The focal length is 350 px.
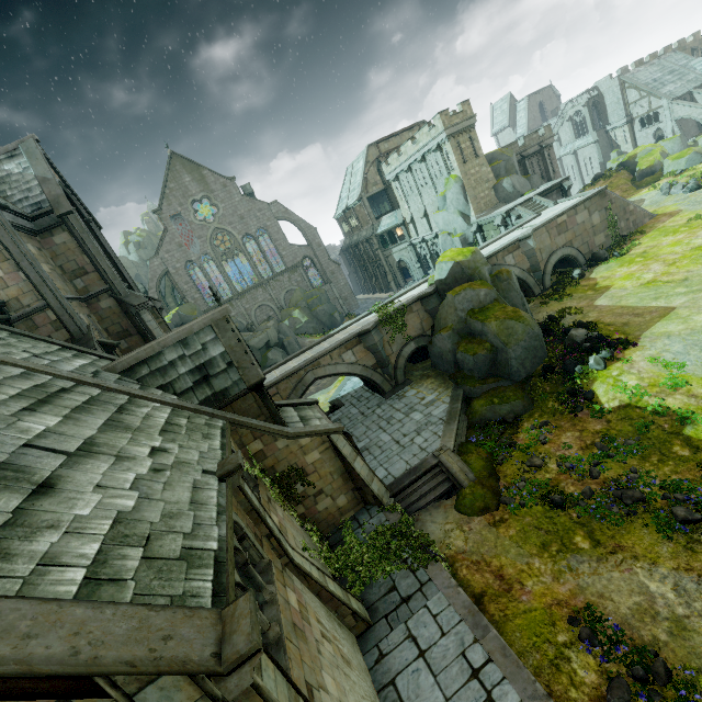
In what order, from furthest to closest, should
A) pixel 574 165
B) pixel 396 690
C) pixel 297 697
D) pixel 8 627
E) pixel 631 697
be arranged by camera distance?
pixel 574 165
pixel 396 690
pixel 631 697
pixel 297 697
pixel 8 627

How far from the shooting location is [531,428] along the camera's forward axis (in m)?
16.6

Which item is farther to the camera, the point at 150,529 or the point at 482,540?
the point at 482,540

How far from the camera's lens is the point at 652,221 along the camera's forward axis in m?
30.7

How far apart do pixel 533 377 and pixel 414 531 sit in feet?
35.6

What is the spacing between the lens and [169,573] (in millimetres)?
5238

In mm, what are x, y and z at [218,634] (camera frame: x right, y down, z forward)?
(-1655, 3550, 4395)

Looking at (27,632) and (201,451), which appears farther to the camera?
(201,451)

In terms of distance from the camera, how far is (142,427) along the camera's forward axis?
979 cm

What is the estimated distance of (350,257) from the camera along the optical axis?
209 feet

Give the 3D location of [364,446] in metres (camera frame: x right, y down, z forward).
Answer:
(0.78, 5.43, 19.88)

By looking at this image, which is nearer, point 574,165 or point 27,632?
point 27,632

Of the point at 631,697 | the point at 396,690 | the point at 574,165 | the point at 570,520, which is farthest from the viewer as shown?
the point at 574,165

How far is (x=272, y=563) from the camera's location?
29.5 ft

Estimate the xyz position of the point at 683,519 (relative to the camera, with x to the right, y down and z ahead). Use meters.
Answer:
(9.73, 4.92, 10.26)

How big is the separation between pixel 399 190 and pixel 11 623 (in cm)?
5010

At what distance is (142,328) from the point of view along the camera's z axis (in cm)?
1862

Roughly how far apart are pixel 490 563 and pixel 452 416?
7683 millimetres

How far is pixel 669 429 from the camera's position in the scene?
42.6 ft

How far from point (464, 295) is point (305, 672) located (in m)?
18.7

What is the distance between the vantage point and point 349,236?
204 ft

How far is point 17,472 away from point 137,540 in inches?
104

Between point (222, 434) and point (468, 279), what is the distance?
1777cm
